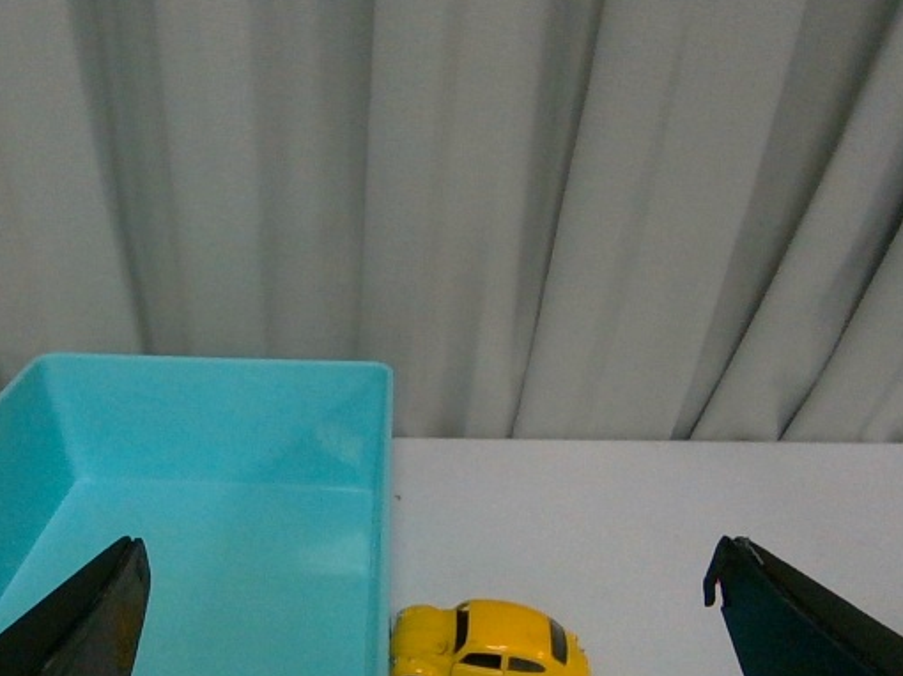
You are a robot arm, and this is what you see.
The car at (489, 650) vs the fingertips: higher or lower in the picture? lower
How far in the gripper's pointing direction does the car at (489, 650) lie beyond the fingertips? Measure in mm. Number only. 166
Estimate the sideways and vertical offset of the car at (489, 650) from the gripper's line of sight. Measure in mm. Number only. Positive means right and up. +58, -220
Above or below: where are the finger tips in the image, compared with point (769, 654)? above
